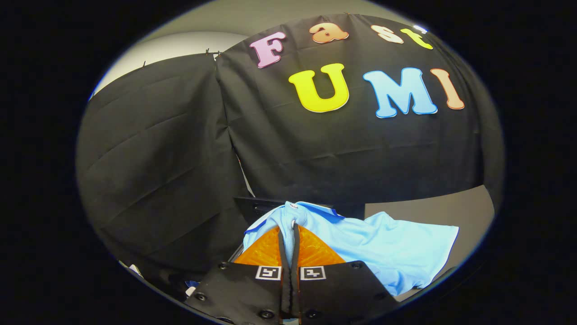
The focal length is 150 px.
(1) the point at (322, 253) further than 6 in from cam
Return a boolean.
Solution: false
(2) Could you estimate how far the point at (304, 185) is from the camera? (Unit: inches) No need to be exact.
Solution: roughly 37 in
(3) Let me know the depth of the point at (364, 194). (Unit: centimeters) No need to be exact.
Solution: roughly 83 cm
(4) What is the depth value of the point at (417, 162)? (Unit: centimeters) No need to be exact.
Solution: roughly 60 cm
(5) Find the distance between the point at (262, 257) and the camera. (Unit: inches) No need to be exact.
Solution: roughly 3 in
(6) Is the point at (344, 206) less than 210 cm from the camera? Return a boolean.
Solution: true
